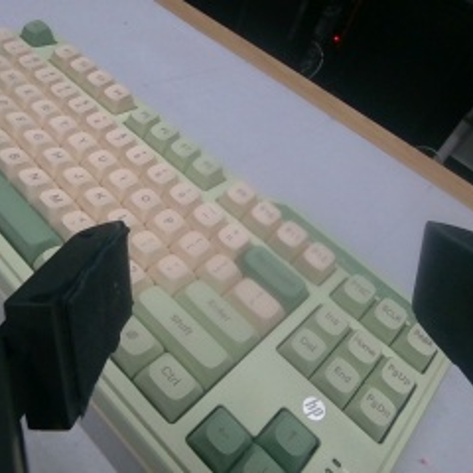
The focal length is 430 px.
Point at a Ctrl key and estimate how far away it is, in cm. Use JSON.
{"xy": [166, 383], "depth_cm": 16.5}
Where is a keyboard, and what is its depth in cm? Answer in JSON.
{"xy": [276, 367], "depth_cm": 18.9}
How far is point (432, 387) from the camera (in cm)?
20.3
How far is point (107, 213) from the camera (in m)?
0.219
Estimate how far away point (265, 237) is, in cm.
23.5
